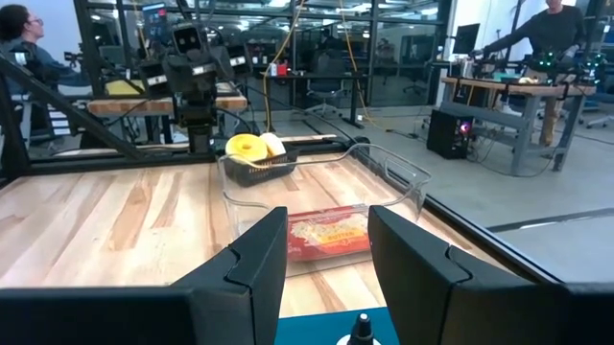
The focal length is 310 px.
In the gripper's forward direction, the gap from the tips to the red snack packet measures 10.4in.
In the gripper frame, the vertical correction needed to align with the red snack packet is 6.5in down.
